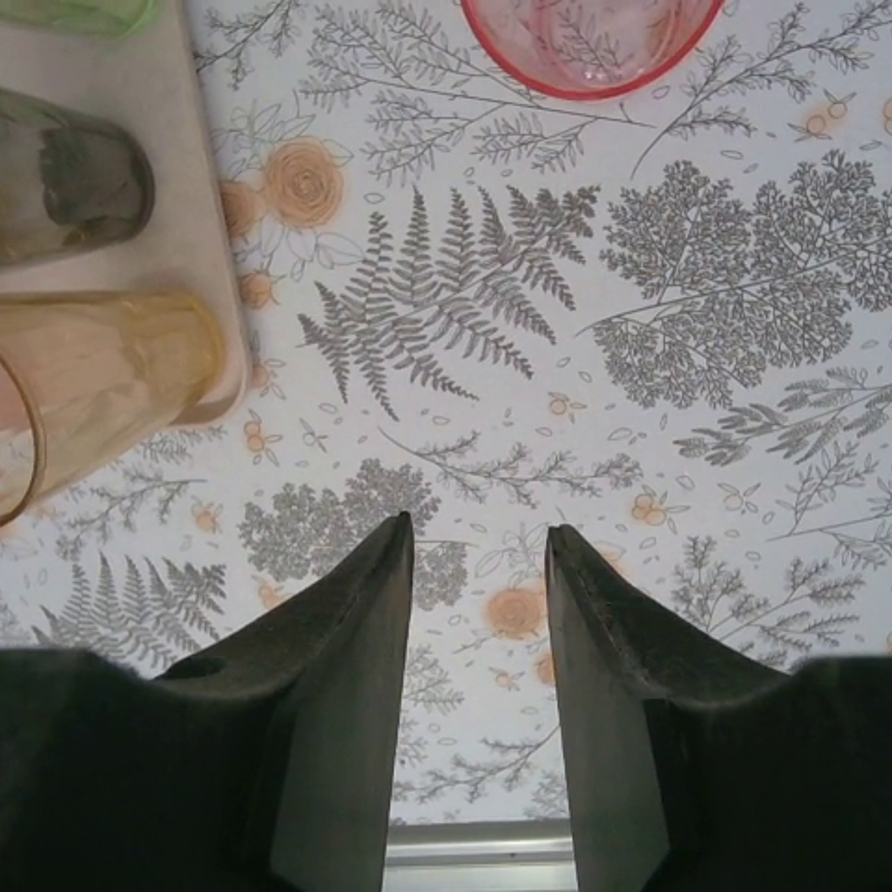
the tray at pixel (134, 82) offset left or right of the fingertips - 165 mm left.
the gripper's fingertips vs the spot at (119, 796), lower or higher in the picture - Higher.
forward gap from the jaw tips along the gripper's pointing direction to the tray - 266 mm.
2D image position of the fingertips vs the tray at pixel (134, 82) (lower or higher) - Lower.
